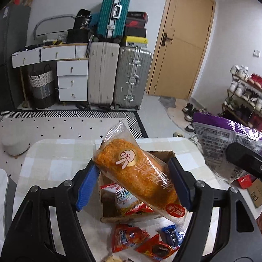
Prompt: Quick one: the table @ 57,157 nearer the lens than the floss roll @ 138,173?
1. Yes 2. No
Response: 2

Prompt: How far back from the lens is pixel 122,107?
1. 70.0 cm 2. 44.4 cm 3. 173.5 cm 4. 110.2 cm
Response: 3

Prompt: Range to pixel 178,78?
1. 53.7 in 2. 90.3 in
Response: 2

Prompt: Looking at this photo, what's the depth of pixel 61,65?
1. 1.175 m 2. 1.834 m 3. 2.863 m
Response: 1

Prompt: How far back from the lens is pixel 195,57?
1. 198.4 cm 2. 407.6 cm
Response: 1

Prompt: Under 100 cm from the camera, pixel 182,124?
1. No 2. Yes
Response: 1

